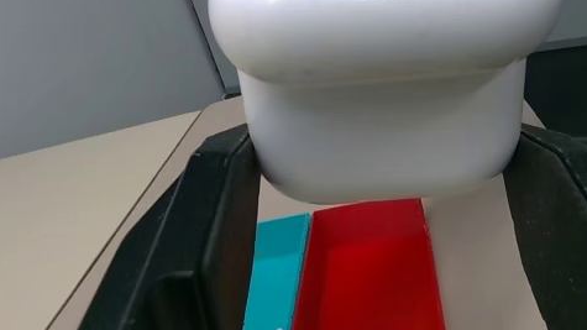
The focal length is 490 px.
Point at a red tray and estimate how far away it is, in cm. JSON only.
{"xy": [340, 300], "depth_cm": 28.8}
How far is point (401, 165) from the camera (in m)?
0.086
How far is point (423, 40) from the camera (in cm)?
6.7
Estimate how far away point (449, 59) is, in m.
0.069
